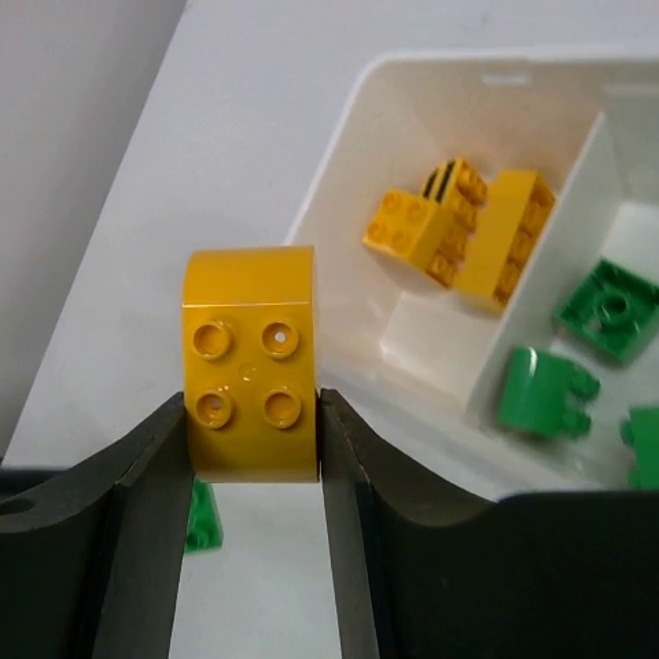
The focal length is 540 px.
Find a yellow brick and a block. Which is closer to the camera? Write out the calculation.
Yellow brick: at (511, 223), depth ≈ 24.8 cm
Block: at (249, 298), depth ≈ 12.7 cm
Depths: 12.7 < 24.8
Closer to the camera: block
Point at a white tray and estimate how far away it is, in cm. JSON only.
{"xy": [618, 133], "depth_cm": 20.9}
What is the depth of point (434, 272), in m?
0.277
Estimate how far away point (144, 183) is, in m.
0.543
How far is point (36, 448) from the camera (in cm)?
55.6
